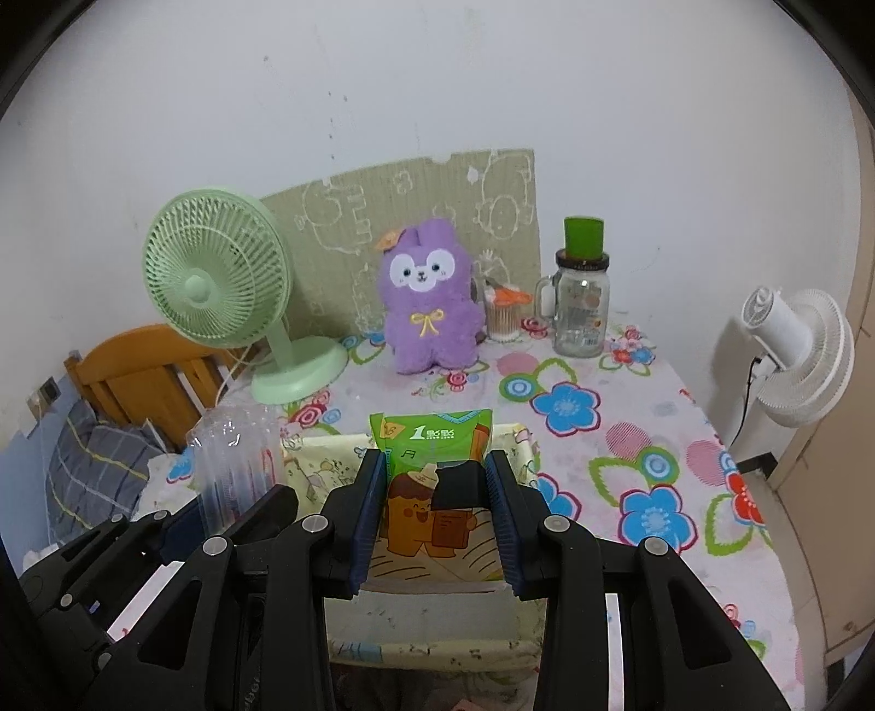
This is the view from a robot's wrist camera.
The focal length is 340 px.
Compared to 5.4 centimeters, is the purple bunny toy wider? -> Yes
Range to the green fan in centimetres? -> 30.8
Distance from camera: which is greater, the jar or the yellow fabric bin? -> jar
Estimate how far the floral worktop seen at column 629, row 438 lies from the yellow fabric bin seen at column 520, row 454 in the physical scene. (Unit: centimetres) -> 18.1
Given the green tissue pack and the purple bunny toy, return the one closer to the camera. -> green tissue pack
